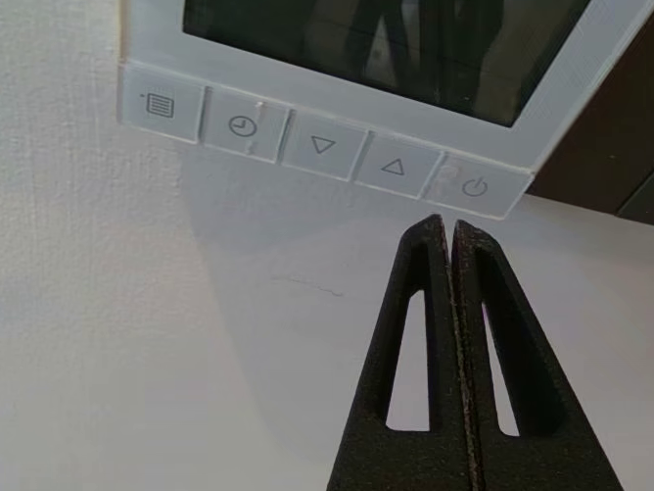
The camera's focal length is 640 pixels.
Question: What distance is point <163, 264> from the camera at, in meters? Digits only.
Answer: 0.190

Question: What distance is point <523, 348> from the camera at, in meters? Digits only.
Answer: 0.097

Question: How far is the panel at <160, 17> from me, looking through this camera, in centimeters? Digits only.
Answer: 11.3

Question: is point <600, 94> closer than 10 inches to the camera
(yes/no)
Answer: yes

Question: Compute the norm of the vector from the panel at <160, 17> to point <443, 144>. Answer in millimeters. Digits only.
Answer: 57

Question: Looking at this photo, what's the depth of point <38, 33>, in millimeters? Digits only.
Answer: 137

